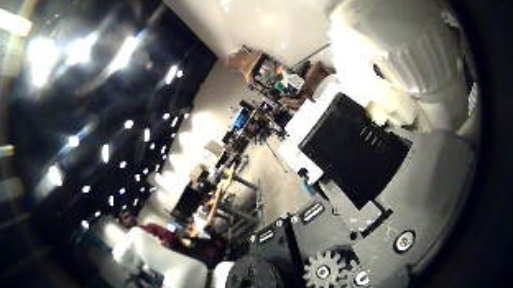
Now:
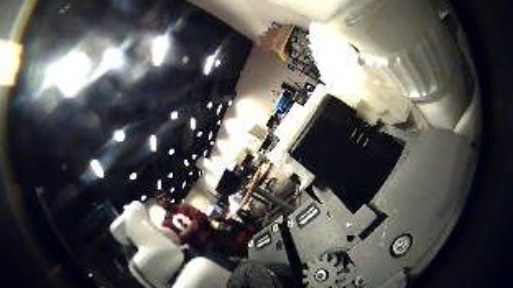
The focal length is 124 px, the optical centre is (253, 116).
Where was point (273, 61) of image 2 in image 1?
[233, 80]
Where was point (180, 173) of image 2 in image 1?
[132, 189]
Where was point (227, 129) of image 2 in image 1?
[182, 143]
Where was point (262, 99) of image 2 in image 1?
[220, 114]
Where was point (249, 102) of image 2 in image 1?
[207, 116]
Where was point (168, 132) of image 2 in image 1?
[121, 142]
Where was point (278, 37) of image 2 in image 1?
[247, 60]
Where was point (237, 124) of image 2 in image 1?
[193, 138]
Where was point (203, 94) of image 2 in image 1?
[160, 104]
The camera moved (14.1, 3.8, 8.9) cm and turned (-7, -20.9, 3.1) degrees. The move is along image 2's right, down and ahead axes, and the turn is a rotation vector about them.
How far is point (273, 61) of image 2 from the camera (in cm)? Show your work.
In image 1: (233, 80)
Lens distortion: small
Without the rotation = (233, 80) rotated by (7, 20.9, -3.1) degrees = (276, 62)
Shift in x = 276 - 273 = 3 px, too small to triangulate
Depth ≈ 537.2 cm
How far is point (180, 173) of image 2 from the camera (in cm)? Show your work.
In image 1: (132, 189)
Lens distortion: too large to triangulate
Depth ≈ 554.1 cm
